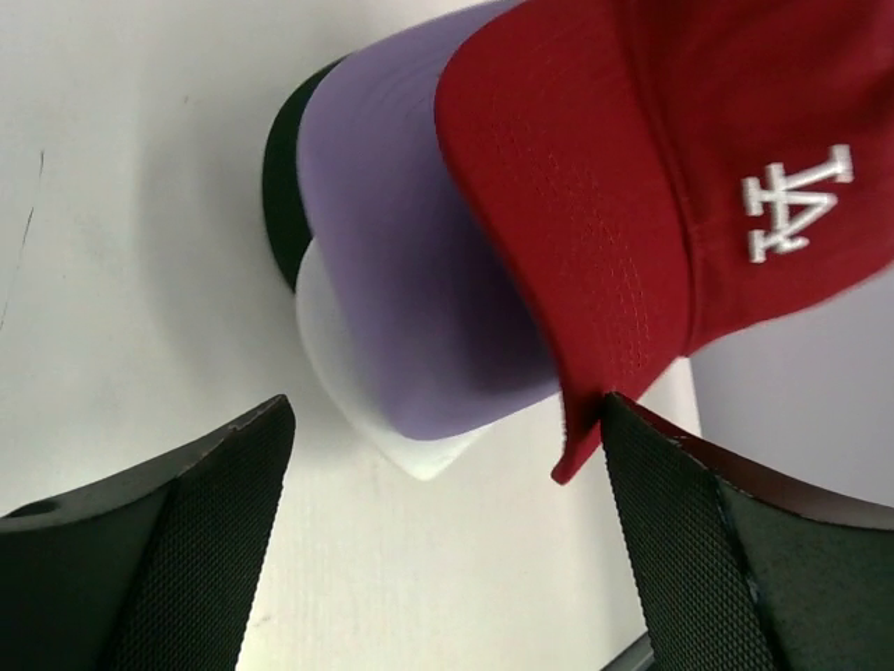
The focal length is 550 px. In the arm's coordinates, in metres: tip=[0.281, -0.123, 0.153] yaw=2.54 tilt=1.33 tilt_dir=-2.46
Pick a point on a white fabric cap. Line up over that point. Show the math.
White fabric cap: at (349, 376)
Going straight down, the gripper lands at: (206, 450)
Error right in the image ≈ 0.011 m
Error up in the image ≈ 0.021 m
Image right, in the arm's axes = (cos(yaw), sin(yaw)) = (cos(2.54), sin(2.54)) = (-0.824, 0.566)
Image up, in the arm's axes = (-sin(yaw), cos(yaw)) = (-0.566, -0.824)
Move = error right * image right + error up * image up = 0.011 * (-0.824, 0.566) + 0.021 * (-0.566, -0.824) = (-0.021, -0.011) m
New position = tip + move = (0.281, -0.123) + (-0.021, -0.011) = (0.260, -0.134) m
Distance to move = sqrt((-0.021)^2 + (-0.011)^2) = 0.024 m
Lined up already (within 0.02 m)? 0.024 >= 0.02, so no
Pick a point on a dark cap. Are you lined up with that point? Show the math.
Dark cap: at (284, 183)
Going straight down, the gripper lands at: (206, 450)
Error right in the image ≈ 0.016 m
Error up in the image ≈ 0.139 m
Image right, in the arm's axes = (cos(yaw), sin(yaw)) = (cos(2.54), sin(2.54)) = (-0.824, 0.566)
Image up, in the arm's axes = (-sin(yaw), cos(yaw)) = (-0.566, -0.824)
Move = error right * image right + error up * image up = 0.016 * (-0.824, 0.566) + 0.139 * (-0.566, -0.824) = (-0.092, -0.105) m
New position = tip + move = (0.281, -0.123) + (-0.092, -0.105) = (0.189, -0.228) m
Distance to move = sqrt((-0.092)^2 + (-0.105)^2) = 0.140 m
Lined up (within 0.02 m)? 0.140 >= 0.02, so no
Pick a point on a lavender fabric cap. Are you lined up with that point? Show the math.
Lavender fabric cap: at (419, 253)
Going straight down, the gripper lands at: (206, 450)
Error right in the image ≈ 0.004 m
Error up in the image ≈ 0.052 m
Image right, in the arm's axes = (cos(yaw), sin(yaw)) = (cos(2.54), sin(2.54)) = (-0.824, 0.566)
Image up, in the arm's axes = (-sin(yaw), cos(yaw)) = (-0.566, -0.824)
Move = error right * image right + error up * image up = 0.004 * (-0.824, 0.566) + 0.052 * (-0.566, -0.824) = (-0.033, -0.041) m
New position = tip + move = (0.281, -0.123) + (-0.033, -0.041) = (0.248, -0.164) m
Distance to move = sqrt((-0.033)^2 + (-0.041)^2) = 0.053 m
Lined up (within 0.02 m)? 0.053 >= 0.02, so no
